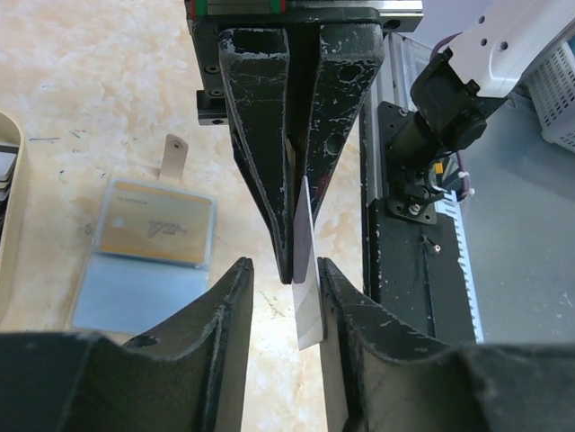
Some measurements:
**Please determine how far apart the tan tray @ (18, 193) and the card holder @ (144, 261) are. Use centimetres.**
10.5

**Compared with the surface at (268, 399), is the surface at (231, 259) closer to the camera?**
no

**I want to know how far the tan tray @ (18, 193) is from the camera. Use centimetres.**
28.8

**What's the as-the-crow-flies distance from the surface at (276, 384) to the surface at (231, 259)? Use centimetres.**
11.6

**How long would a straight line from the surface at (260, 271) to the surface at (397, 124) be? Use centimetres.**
31.4

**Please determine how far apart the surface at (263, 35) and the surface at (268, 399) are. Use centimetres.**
28.0

